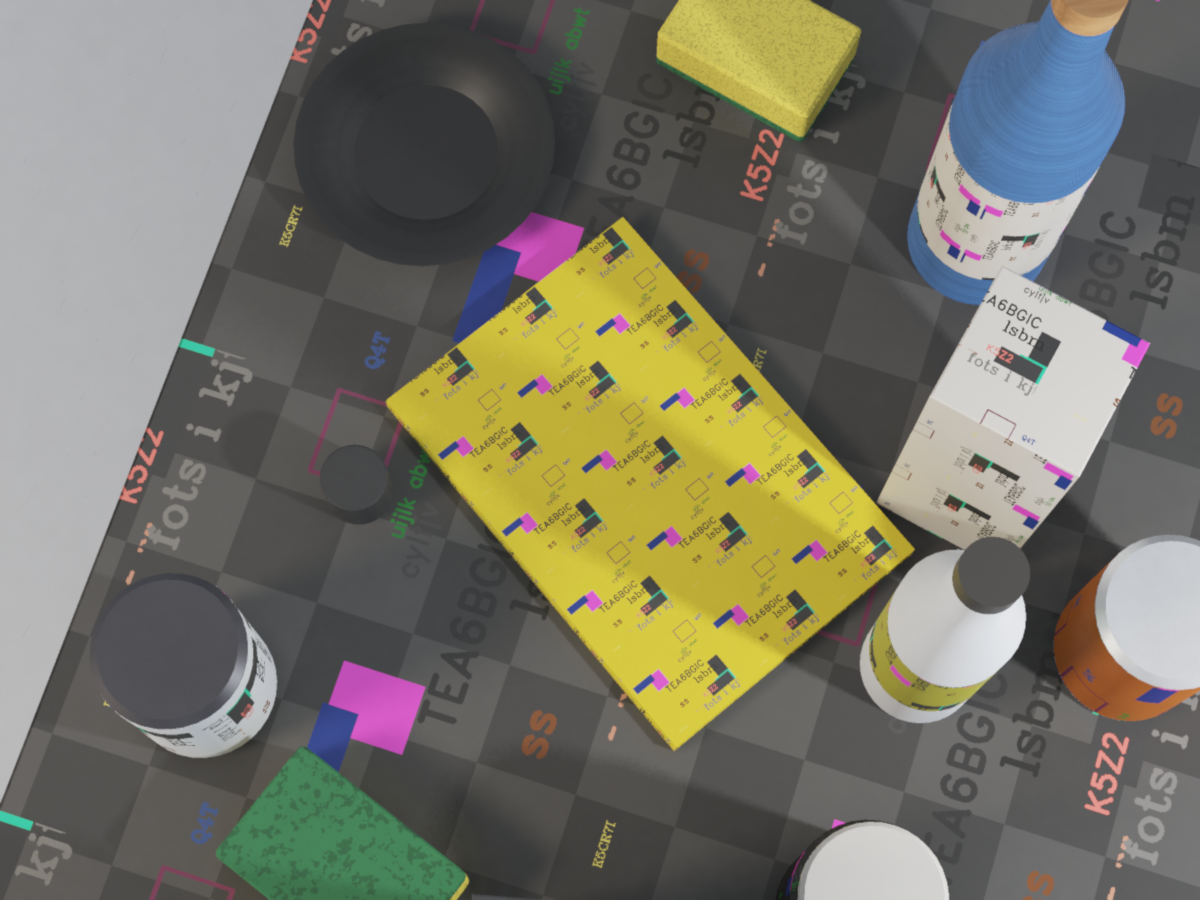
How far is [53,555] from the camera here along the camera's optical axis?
1964mm

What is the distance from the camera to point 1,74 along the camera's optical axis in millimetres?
2079

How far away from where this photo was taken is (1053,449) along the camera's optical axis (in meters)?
1.004

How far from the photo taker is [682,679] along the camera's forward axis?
3.833 feet

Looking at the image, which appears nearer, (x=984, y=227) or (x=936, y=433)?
(x=936, y=433)

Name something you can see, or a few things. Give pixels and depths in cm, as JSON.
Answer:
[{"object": "book", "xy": [649, 481], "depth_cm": 119.5}, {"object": "box", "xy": [1012, 415], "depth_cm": 100.8}]

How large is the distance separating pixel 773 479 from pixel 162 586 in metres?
0.322

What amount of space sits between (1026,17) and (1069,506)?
279 mm

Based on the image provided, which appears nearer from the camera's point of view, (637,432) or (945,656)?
(945,656)

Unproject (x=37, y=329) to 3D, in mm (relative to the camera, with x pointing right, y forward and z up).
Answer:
(-494, 2017, 106)

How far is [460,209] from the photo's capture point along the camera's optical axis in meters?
1.240

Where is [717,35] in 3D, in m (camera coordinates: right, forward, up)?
(0.063, 1.232, 0.222)

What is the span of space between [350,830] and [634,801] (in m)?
0.145

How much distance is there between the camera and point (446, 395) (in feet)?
3.959

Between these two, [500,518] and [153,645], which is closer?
[153,645]

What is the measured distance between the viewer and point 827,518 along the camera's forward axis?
119.0 cm

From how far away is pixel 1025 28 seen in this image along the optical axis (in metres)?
1.032

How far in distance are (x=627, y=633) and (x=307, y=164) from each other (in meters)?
0.307
